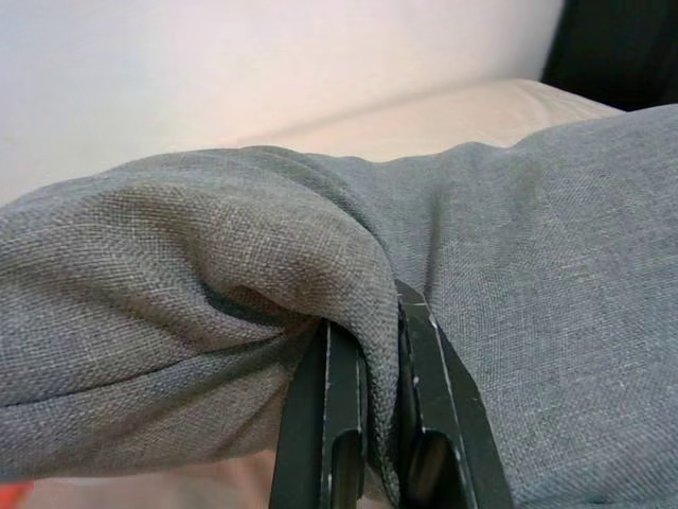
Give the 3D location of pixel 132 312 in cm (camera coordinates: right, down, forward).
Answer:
(-4.0, 1.1, 8.4)

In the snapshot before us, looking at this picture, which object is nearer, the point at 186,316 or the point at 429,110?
the point at 186,316

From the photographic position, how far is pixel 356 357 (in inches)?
2.90

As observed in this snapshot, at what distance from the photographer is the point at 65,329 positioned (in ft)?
0.263

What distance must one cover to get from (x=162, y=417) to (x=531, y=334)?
8.1 centimetres

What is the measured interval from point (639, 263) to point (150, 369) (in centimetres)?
11.1

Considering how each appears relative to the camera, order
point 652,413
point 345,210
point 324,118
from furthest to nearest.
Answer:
point 324,118
point 345,210
point 652,413

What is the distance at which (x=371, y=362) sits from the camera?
0.243 feet

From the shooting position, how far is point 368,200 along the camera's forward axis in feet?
0.410

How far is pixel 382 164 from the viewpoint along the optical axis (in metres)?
0.155

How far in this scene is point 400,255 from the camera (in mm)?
112

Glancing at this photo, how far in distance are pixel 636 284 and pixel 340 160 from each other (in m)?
0.093

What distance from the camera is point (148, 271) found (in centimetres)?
8.1

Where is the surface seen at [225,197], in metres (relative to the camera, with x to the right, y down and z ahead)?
(-0.022, -0.011, 0.083)

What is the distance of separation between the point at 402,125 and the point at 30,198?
0.842 metres

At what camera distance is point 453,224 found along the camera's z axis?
0.118 meters

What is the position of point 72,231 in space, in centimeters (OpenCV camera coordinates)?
(-4.9, -0.4, 7.9)

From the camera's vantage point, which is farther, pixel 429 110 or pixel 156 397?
pixel 429 110

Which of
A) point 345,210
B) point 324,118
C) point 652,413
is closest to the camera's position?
point 652,413

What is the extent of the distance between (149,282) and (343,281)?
3.6 cm

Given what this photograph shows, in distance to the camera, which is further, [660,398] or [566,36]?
[566,36]

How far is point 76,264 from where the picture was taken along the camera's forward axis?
3.07 inches

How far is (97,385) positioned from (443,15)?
1022 millimetres
